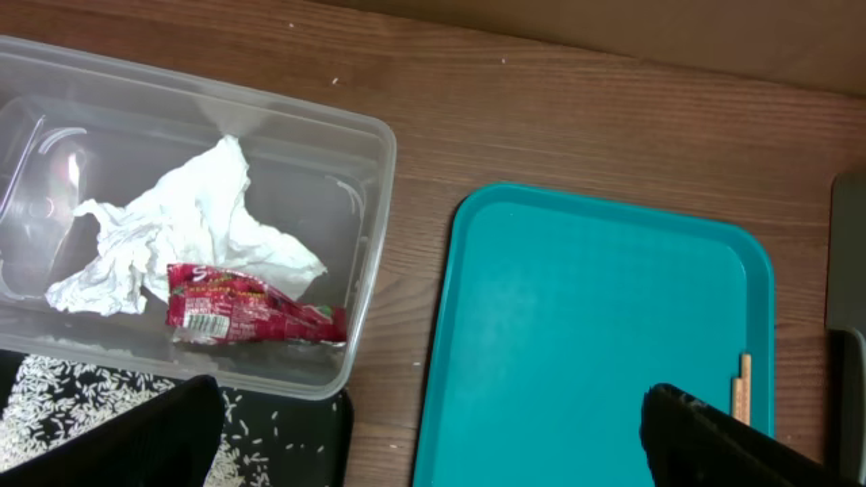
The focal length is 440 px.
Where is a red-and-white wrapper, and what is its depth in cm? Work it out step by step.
Pixel: (226, 309)
Endpoints: (168, 303), (339, 308)
Size in the image = sqrt((339 - 168)**2 + (308 - 303)**2) = 171 px
Actual size ~ 12.4 cm
Depth = focal length * actual size / size in the image = 440 * 12.4 / 171 = 31.9 cm
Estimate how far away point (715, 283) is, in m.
0.409
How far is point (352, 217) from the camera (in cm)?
37.9
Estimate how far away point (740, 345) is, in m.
0.401
